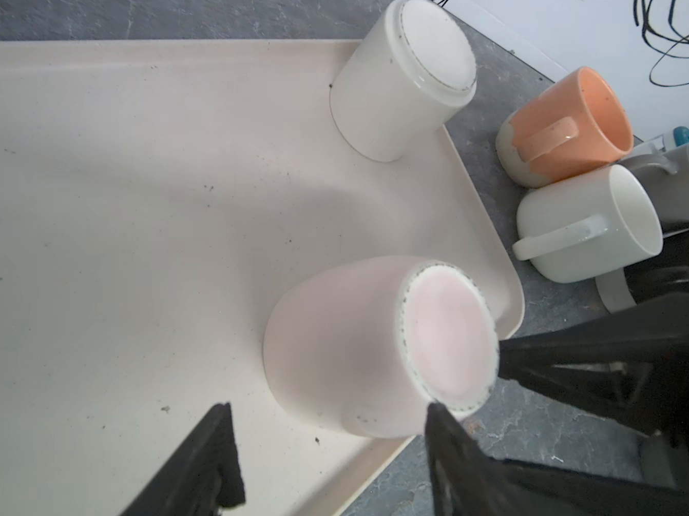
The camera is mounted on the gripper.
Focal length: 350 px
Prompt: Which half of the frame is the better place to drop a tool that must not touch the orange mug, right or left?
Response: left

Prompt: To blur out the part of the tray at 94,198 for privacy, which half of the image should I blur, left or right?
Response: left

